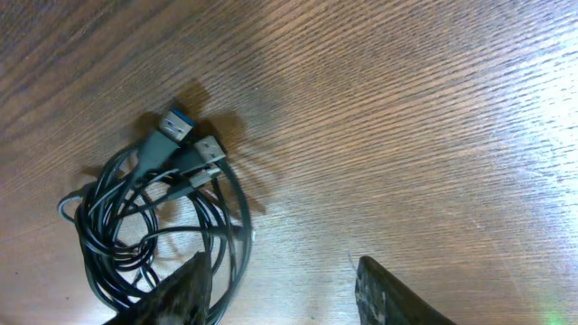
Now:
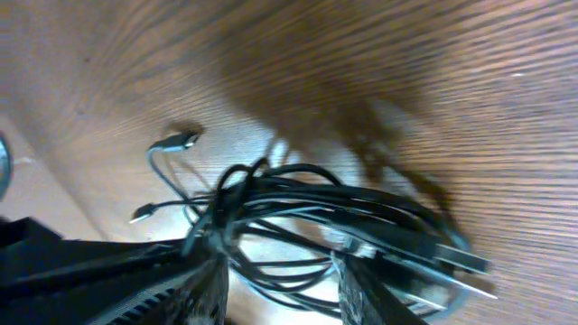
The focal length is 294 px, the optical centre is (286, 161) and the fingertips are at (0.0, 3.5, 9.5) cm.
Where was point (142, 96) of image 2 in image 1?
[23, 151]
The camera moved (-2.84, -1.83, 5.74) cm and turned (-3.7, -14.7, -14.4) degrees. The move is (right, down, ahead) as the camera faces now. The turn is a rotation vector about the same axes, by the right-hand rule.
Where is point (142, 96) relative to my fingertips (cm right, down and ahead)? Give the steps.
Match in image 1: (23, 151)
Lens distortion: small
Corrected for the turn = (23, 151) rotated by (3.7, 14.7, 14.4) degrees = (144, 88)
Shift in y = 88 - 96 = -8 px, too small to triangulate
Depth ≈ 20.9 cm
Right of the camera = (x - centre x) × depth / focal length = (142 - 286) × 20.9 / 294 = -10.2 cm
Down from the camera = (y - centre y) × depth / focal length = (96 - 161) × 20.9 / 294 = -4.6 cm
From the fingertips = (right, down, depth) - fingertips = (-10.2, -4.6, 20.9) - (0.0, 3.5, 9.5) = (-10.2, -8.1, 11.4) cm
Between the fingers? no
